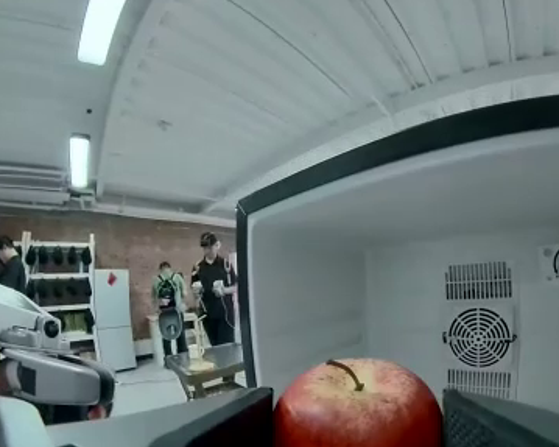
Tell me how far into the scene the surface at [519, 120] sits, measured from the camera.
The surface at [519, 120] sits about 7.8 cm away.

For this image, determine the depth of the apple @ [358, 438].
About 5.3 cm.

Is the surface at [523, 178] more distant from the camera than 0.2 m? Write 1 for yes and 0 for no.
0

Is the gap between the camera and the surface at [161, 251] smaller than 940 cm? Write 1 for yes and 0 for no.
1

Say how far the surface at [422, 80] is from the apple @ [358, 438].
Estimated: 248.9 cm.

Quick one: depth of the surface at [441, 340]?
23.5 cm from the camera.

